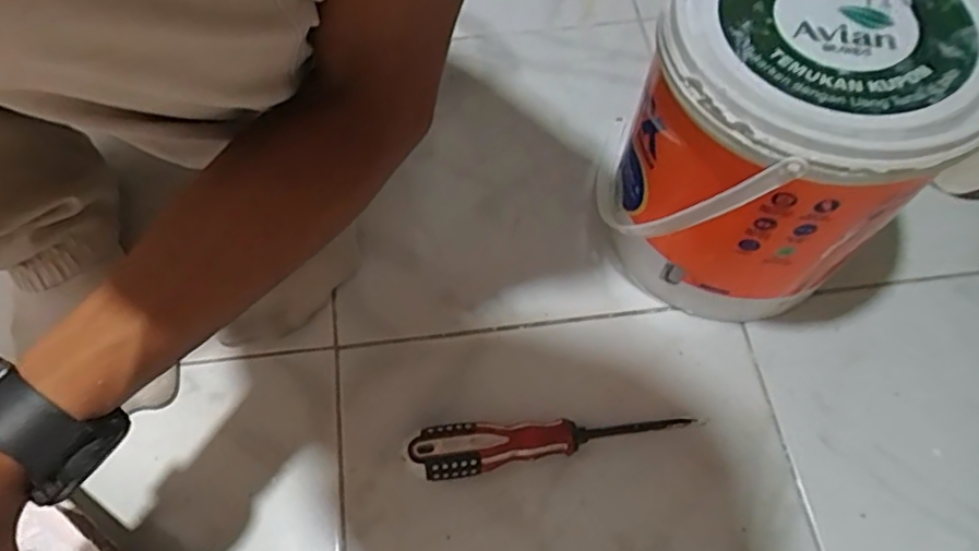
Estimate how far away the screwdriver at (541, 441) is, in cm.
41.8
